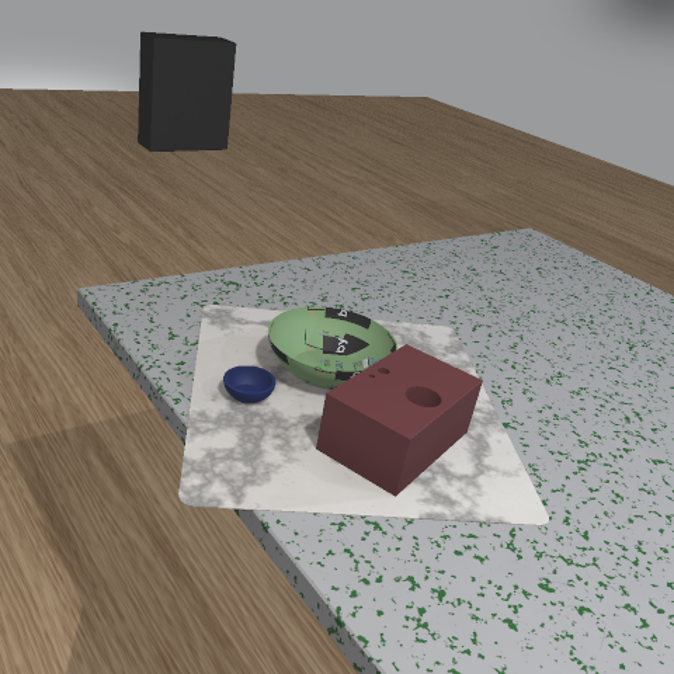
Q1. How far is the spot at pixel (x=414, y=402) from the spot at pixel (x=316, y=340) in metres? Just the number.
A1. 0.202

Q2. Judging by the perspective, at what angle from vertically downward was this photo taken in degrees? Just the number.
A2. 62

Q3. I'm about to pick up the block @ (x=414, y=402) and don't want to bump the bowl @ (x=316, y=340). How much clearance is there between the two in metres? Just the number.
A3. 0.007

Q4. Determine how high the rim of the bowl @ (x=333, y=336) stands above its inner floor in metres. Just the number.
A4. 0.044

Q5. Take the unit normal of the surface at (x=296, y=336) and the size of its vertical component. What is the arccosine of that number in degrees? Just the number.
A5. 47

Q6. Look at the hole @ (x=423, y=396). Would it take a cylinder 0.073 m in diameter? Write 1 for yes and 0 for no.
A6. 0

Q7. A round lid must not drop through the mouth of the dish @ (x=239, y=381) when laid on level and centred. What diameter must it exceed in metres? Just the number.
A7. 0.050

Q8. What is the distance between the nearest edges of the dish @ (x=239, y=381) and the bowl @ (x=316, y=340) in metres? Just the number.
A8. 0.018

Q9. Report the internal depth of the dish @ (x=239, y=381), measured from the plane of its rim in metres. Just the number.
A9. 0.018

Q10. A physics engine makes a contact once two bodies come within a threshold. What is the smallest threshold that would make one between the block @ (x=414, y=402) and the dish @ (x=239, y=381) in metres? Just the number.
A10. 0.082

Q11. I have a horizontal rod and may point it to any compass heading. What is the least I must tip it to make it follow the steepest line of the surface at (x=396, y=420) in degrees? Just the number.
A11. 0

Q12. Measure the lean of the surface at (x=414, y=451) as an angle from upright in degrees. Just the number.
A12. 1

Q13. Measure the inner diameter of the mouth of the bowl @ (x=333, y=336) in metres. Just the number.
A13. 0.150

